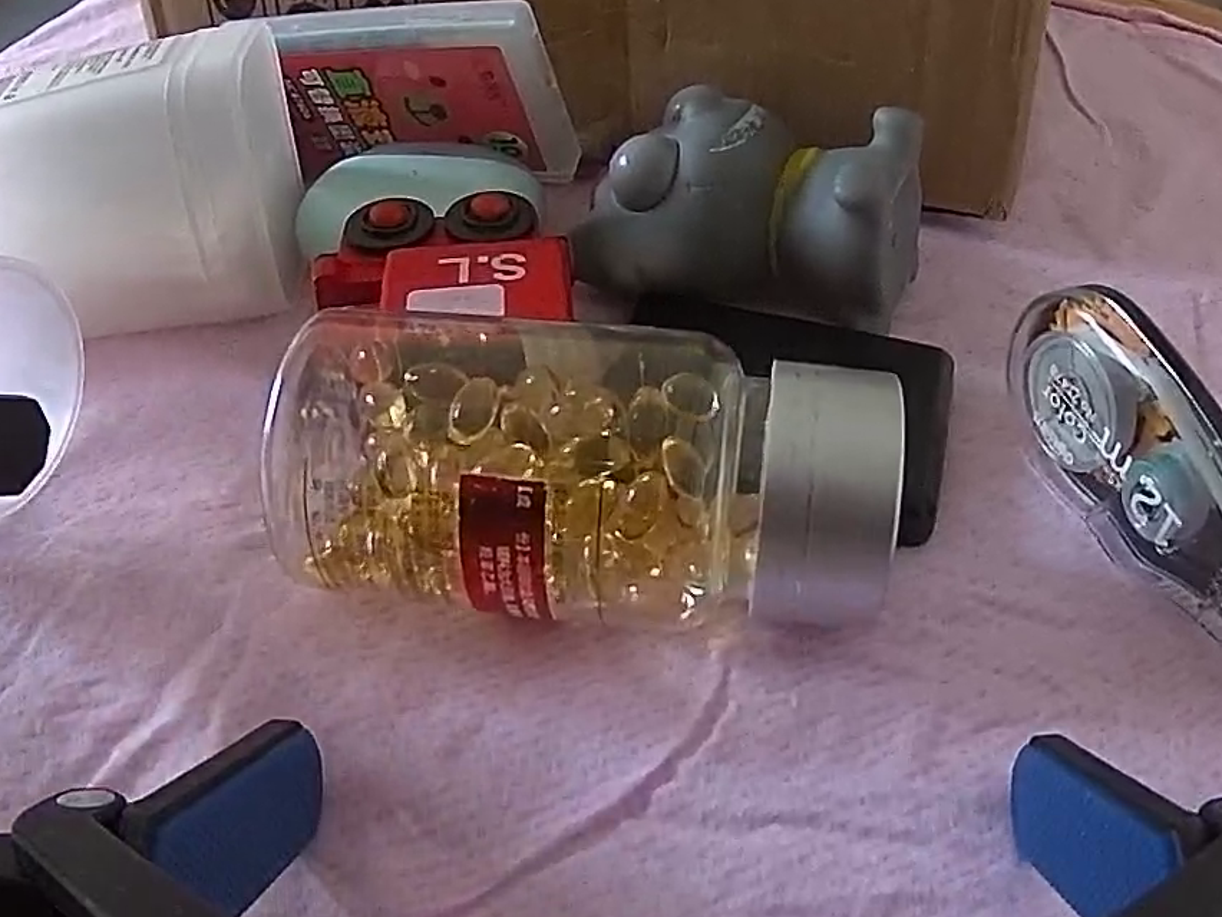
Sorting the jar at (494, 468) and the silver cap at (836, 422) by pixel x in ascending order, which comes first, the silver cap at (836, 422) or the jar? the jar
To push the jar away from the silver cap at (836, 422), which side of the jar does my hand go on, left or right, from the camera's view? right
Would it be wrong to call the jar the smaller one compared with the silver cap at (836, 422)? yes
